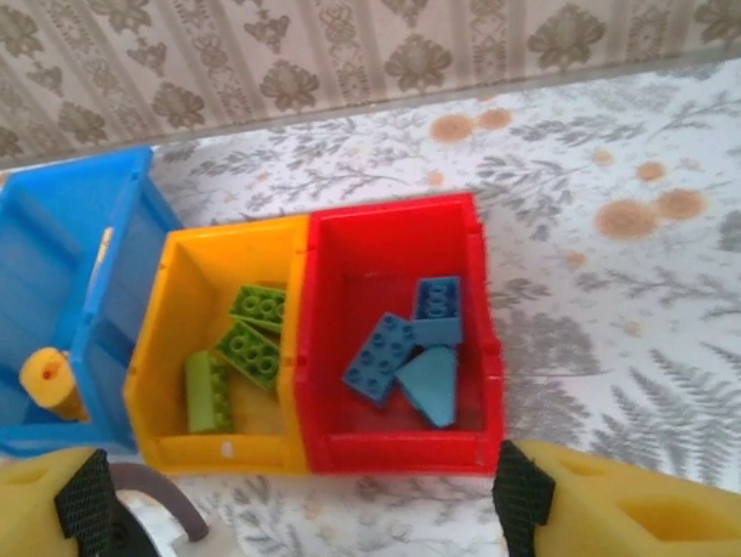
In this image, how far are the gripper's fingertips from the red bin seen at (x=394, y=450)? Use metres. roughly 0.264 m
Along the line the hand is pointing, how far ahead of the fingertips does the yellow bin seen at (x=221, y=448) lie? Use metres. 0.216 m or so.
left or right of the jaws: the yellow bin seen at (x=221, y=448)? My answer: left.
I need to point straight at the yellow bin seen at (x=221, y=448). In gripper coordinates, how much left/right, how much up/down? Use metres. Move the gripper 0.050 m left and 0.203 m down.
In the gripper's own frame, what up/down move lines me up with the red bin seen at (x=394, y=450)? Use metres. In the gripper's frame, the vertical correction needed to align with the red bin seen at (x=394, y=450) is 0.177 m down.
